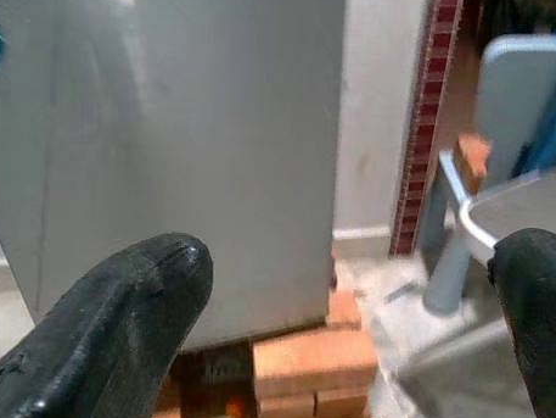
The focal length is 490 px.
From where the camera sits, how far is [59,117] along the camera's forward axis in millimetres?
577

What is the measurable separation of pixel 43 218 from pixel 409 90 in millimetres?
786

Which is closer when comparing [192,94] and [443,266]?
[192,94]

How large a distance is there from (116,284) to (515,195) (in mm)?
855

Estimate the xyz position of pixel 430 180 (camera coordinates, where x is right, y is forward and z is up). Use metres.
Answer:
(0.382, 1.233, 0.070)

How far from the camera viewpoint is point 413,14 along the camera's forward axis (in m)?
1.002

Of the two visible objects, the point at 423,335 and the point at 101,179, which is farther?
the point at 423,335

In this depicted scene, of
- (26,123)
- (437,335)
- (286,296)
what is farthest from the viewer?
(437,335)

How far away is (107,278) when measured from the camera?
0.247ft

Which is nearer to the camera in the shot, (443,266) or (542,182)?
(542,182)

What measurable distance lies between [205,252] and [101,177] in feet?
1.840

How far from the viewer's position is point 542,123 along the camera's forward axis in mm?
879

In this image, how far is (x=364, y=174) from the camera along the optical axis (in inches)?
46.69

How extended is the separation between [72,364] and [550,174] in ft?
3.151

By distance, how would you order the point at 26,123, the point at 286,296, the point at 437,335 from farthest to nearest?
the point at 437,335 → the point at 286,296 → the point at 26,123

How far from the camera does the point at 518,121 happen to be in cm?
88.4

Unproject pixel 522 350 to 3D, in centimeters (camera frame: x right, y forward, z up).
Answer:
(4.7, 9.1, -2.7)

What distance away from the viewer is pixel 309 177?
0.699 metres

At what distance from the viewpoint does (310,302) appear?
0.827 meters

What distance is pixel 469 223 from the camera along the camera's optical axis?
76.4 centimetres

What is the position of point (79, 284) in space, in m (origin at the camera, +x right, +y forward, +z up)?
(-0.031, 0.078, -0.012)

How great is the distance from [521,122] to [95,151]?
720mm

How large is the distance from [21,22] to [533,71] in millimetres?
756
